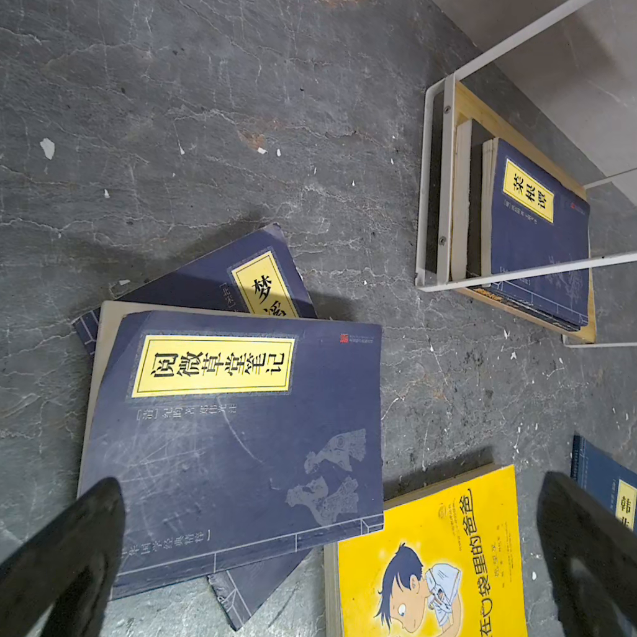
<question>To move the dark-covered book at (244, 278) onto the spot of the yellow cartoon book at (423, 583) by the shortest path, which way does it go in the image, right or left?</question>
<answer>right</answer>
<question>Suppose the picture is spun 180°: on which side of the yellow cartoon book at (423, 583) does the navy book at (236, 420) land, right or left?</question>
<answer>right</answer>
